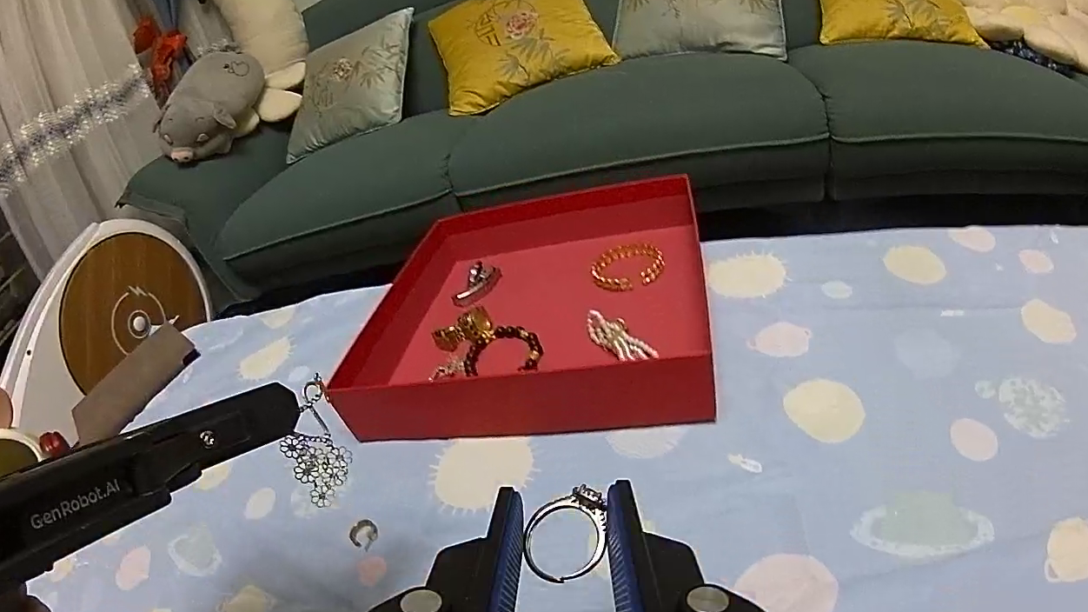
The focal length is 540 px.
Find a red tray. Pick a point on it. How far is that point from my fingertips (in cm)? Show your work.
Where the fingertips would meet: at (566, 509), depth ≈ 12.9 cm
Red tray: at (544, 242), depth ≈ 49.4 cm
Ahead = object depth − fingertip depth = 49.4 − 12.9 = 36.5 cm
Right of the fingertips ≈ -1.8 cm
Down from the fingertips ≈ -14.8 cm
Total distance = √(ahead² + right² + down²) = √(36.5² + (-1.8)² + (-14.8)²) = 39.4 cm
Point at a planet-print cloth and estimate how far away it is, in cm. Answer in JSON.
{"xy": [974, 442], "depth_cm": 21.9}
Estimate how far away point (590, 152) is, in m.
0.884
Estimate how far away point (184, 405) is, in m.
0.465
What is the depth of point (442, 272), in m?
0.495
